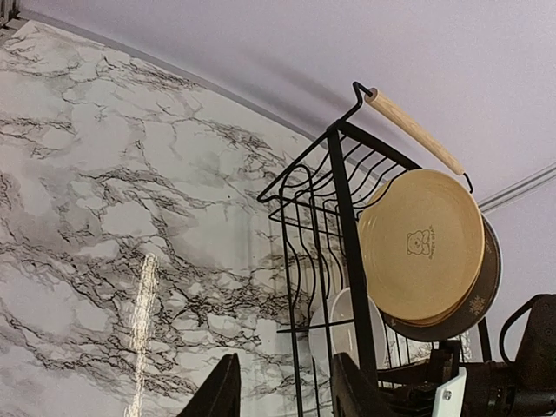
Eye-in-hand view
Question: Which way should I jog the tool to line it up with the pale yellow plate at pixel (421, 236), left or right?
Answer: right

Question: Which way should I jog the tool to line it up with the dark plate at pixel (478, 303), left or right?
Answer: right

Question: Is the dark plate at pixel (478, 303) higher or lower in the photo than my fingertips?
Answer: higher

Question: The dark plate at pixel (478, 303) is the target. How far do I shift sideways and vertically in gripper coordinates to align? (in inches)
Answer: 10 in to the right, then 6 in down

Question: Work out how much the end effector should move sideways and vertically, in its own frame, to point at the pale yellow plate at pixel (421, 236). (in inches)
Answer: 7 in to the right, then 3 in down

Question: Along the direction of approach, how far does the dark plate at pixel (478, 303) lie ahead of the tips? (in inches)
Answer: approx. 7 in

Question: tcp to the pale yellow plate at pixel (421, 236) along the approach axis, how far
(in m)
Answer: approx. 0.25 m

